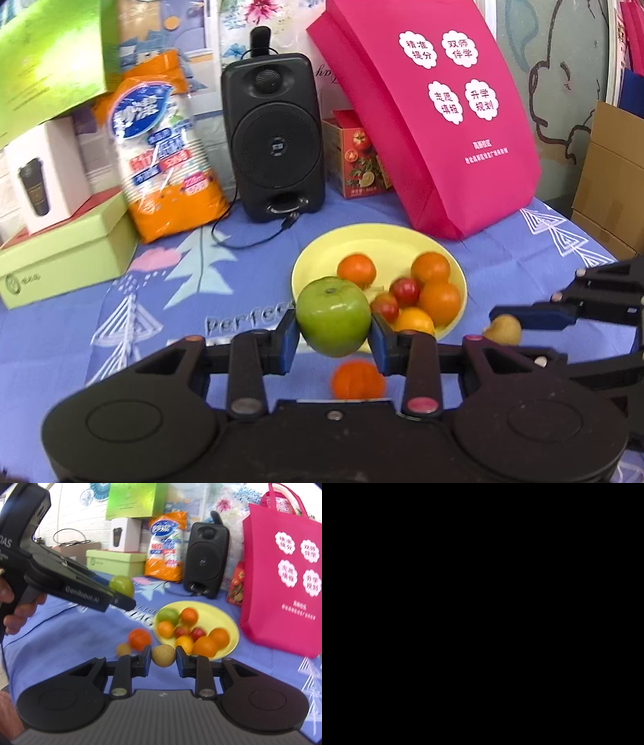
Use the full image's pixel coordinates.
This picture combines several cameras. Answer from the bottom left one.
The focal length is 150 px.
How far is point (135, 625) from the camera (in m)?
0.309
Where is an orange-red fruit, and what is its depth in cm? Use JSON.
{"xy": [139, 638], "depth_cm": 24.0}
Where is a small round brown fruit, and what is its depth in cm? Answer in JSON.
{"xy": [163, 655], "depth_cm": 12.3}
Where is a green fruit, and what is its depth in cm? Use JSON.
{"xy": [167, 615], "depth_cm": 29.9}
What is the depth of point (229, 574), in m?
0.503
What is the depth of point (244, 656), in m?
0.249
